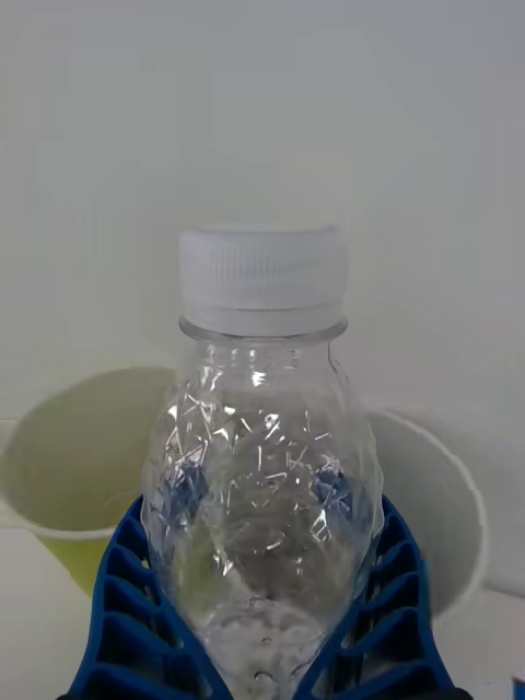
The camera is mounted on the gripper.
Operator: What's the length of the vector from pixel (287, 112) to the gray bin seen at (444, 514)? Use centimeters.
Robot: The actual distance between pixel (287, 112) and the gray bin seen at (444, 514) is close to 32.5 centimeters.
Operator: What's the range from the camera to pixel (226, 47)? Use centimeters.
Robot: Relative to the camera, pixel (226, 47) sits at a depth of 27.5 centimeters.
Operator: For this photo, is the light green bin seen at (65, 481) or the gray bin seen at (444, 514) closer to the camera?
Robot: Looking at the light green bin seen at (65, 481) and the gray bin seen at (444, 514), the camera sits closer to the gray bin.
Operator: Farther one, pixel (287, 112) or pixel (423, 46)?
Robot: Of pixel (287, 112) and pixel (423, 46), the one sitting further away is pixel (287, 112).
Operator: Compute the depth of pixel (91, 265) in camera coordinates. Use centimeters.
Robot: Along the camera's viewing axis, pixel (91, 265) is 42.3 centimeters out.
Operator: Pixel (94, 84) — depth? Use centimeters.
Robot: Along the camera's viewing axis, pixel (94, 84) is 31.5 centimeters out.
